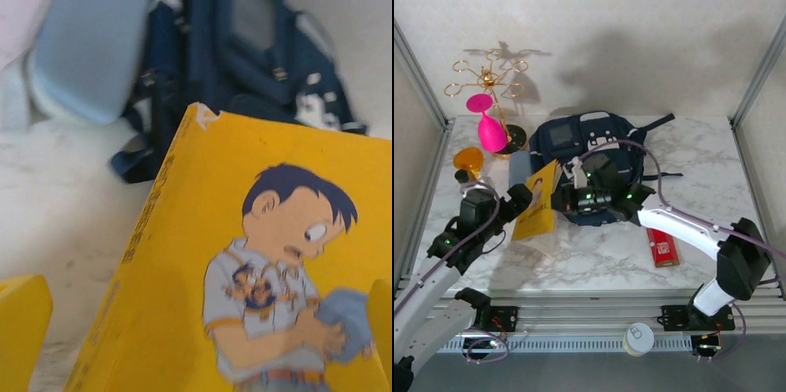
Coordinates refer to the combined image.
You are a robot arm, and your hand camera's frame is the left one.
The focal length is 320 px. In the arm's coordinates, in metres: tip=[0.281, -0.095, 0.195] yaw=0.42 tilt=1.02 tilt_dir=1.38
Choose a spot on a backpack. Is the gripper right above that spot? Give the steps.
Backpack: at (256, 65)
Going straight down, the gripper lands at: (30, 281)
Gap right in the picture: about 0.189 m
Gap up in the picture: about 0.243 m
Picture right, in the arm's axes = (cos(yaw), sin(yaw)) = (cos(0.42), sin(0.42)) = (0.913, 0.408)
Picture up, in the arm's axes = (-sin(yaw), cos(yaw)) = (-0.408, 0.913)
Move = gap right * picture right + gap up * picture up = 0.189 * (0.913, 0.408) + 0.243 * (-0.408, 0.913) = (0.073, 0.299) m
New position = tip + move = (0.281, -0.095) + (0.073, 0.299) = (0.354, 0.204) m
Distance to move = sqrt(0.073^2 + 0.299^2) = 0.308 m
Lined up (within 0.02 m)? 0.308 >= 0.02, so no
